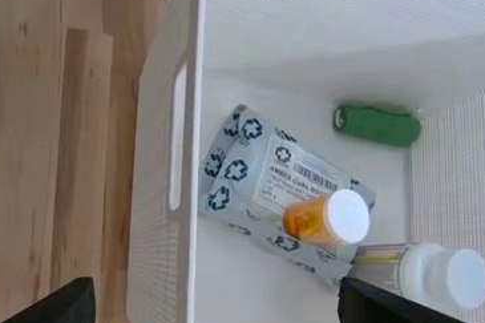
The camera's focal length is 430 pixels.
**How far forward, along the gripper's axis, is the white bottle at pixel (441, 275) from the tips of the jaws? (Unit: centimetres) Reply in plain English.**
The along-axis distance from the fingertips to the white bottle at pixel (441, 275) works out to 23 centimetres.

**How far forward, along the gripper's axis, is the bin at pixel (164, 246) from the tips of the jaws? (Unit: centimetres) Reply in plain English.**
The along-axis distance from the fingertips to the bin at pixel (164, 246) works out to 13 centimetres.

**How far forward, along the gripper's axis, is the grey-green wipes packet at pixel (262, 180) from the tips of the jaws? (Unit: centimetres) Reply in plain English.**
The along-axis distance from the fingertips to the grey-green wipes packet at pixel (262, 180) works out to 30 centimetres.

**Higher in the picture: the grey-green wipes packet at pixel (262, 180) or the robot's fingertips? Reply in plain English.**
The grey-green wipes packet at pixel (262, 180) is higher in the picture.

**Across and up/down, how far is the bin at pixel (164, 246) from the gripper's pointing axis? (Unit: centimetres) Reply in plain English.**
To center the bin at pixel (164, 246) on the tool axis, the gripper moves 2 centimetres left and 5 centimetres down.

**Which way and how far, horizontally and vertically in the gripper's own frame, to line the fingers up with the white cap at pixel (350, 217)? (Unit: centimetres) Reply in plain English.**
Aligning the claw with the white cap at pixel (350, 217) in the gripper's own frame takes 13 centimetres right and 7 centimetres down.

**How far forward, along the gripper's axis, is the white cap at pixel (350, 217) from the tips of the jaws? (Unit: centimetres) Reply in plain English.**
The along-axis distance from the fingertips to the white cap at pixel (350, 217) works out to 23 centimetres.

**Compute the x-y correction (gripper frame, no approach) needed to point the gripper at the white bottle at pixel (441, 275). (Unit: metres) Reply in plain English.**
The in-plane displacement from the gripper axis to the white bottle at pixel (441, 275) amounts to 0.21 metres right and 0.12 metres down.

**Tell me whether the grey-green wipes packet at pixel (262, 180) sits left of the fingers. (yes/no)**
No

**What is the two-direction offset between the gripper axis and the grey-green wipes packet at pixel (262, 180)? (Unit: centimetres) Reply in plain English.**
The alignment correction needed for the grey-green wipes packet at pixel (262, 180) in the end effector's frame is 6 centimetres right and 5 centimetres down.

